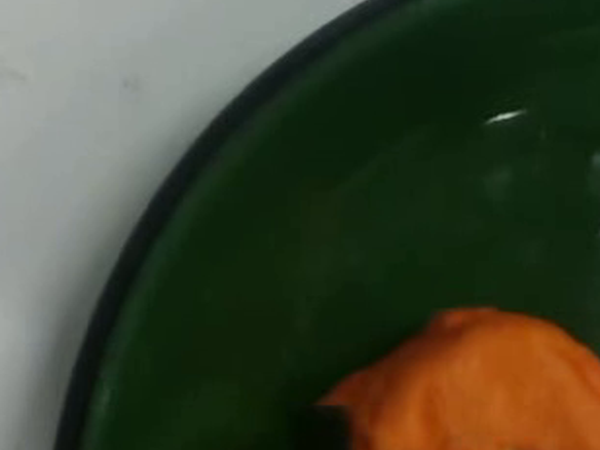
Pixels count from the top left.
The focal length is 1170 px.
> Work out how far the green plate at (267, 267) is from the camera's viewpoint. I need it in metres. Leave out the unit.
0.222
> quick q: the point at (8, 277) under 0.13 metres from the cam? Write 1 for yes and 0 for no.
0
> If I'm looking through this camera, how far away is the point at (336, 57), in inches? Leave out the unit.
8.4
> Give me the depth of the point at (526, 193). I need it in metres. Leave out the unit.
0.234
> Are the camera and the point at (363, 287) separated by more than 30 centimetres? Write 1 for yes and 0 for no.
0
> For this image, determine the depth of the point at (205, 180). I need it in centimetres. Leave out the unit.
21.1
